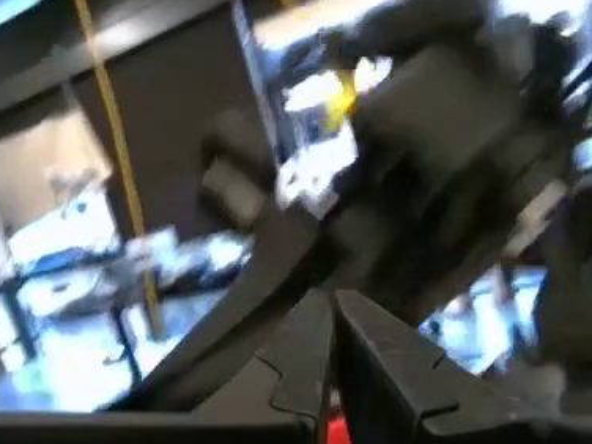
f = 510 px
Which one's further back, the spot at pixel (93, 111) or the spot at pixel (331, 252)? spot at pixel (93, 111)
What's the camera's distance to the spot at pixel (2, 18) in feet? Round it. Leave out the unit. 12
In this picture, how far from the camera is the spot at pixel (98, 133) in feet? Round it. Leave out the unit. 12
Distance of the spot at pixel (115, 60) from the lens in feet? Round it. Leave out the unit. 12
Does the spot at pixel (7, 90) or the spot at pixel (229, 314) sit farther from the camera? spot at pixel (7, 90)
